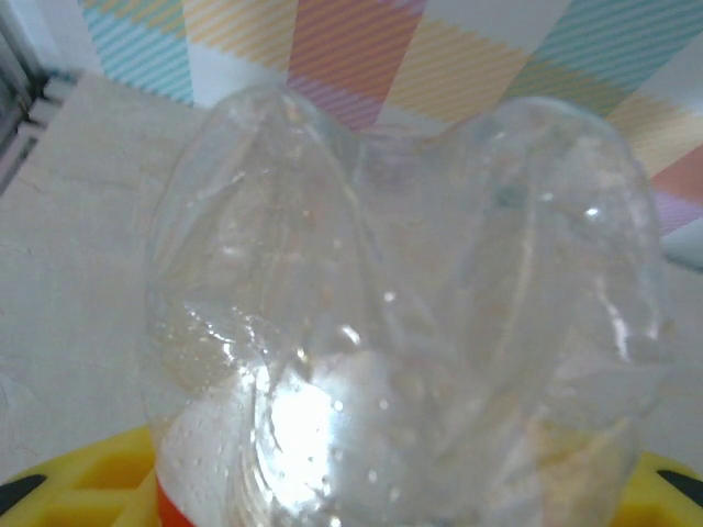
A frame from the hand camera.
**Can you tell me whether the surface at (97, 226) or the surface at (173, 115) is closer to the camera?**
The closer one is the surface at (97, 226).

**What is the range offset of the surface at (112, 129) behind the surface at (48, 350)?**
About 80 millimeters.

**In this image, is the surface at (82, 157) over 750 millimeters away from the camera?**
No.

**So how far away from us is the surface at (517, 23) in this picture?**
Roughly 296 millimeters from the viewpoint.

**Quick one: depth of the surface at (88, 266)?**
Estimated at 347 millimeters.

**Report the point-to-point distance between the surface at (97, 226) and the surface at (173, 115).**
approx 133 millimeters

